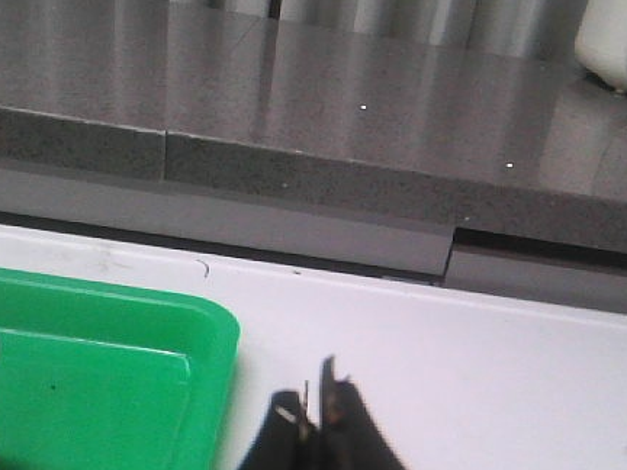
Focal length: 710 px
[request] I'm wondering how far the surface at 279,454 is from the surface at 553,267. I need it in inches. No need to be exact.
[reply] Looks like 20 in.
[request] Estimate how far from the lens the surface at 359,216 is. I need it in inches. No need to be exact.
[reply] 22 in.
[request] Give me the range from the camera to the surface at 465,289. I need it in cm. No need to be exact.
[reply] Roughly 58 cm from the viewpoint.
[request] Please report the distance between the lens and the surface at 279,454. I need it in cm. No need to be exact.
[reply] 9 cm.
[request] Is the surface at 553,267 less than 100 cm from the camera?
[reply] Yes
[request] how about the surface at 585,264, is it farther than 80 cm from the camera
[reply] No
